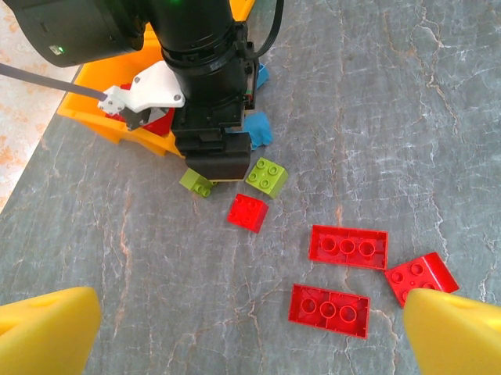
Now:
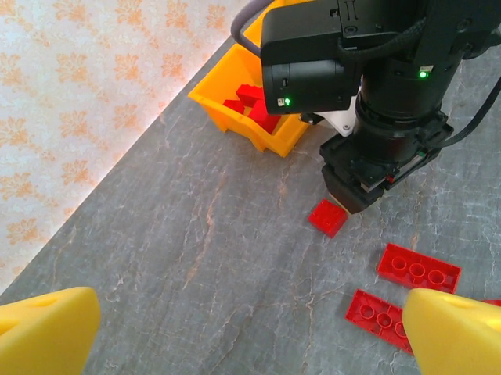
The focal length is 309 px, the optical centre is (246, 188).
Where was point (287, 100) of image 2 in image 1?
moved
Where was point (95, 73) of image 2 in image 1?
out of view
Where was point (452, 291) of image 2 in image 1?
[384, 256]
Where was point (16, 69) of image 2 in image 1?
out of view
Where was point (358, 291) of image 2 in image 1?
[295, 287]
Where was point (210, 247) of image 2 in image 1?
[132, 279]
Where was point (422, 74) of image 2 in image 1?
moved
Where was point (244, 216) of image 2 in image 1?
[161, 233]
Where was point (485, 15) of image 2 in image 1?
moved
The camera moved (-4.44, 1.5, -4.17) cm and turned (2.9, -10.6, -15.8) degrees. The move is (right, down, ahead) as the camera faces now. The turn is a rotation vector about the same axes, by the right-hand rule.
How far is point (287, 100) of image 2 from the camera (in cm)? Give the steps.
Same point in image 1: it moved, so can't triangulate
Depth ≈ 20.9 cm
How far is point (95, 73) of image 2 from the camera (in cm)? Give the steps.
Same point in image 1: out of view, so can't triangulate
Depth ≈ 54.1 cm
